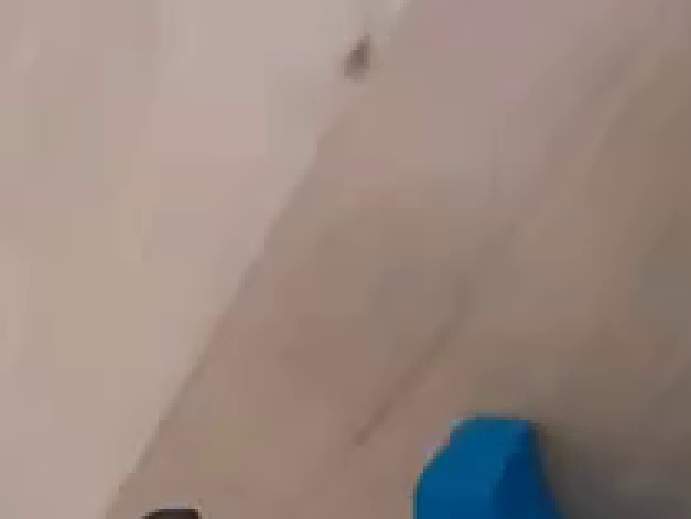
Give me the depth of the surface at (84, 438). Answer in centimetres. I'd say 16.4 cm.
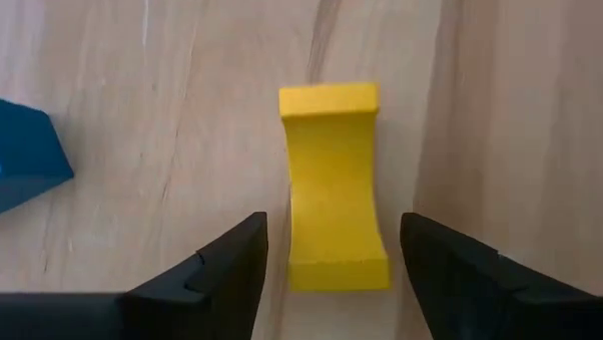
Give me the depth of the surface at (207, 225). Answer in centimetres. I'd say 12.7 cm.
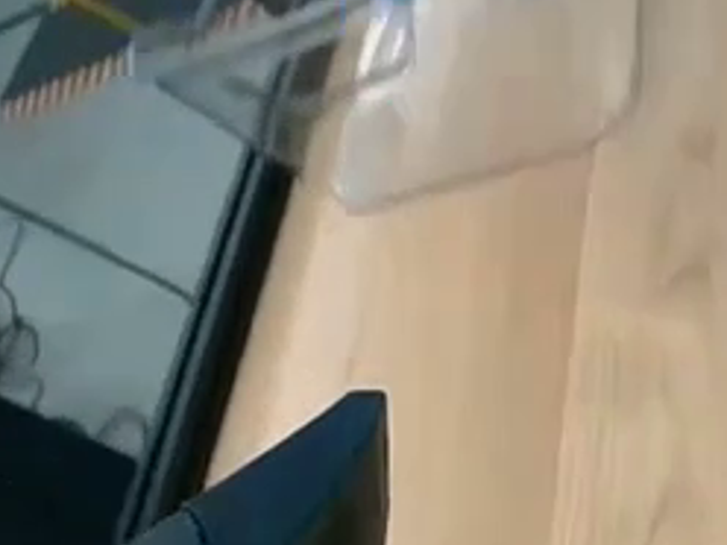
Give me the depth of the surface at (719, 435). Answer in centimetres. I'd say 25.6 cm.
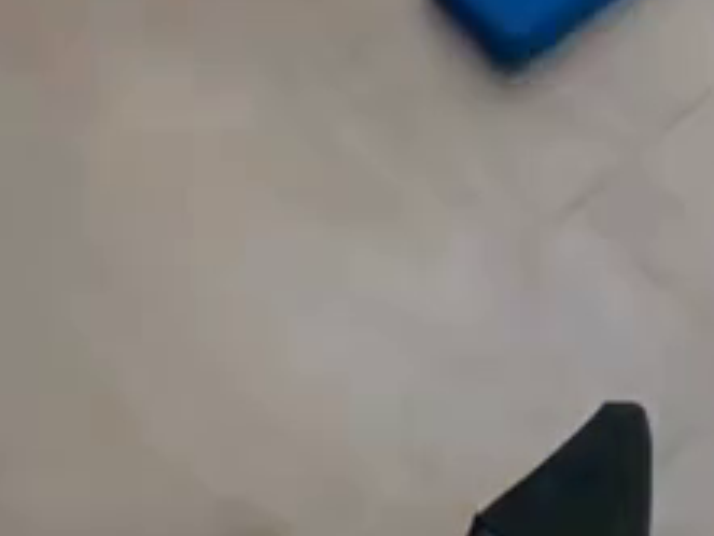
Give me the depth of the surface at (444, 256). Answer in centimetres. I'd say 18.6 cm.
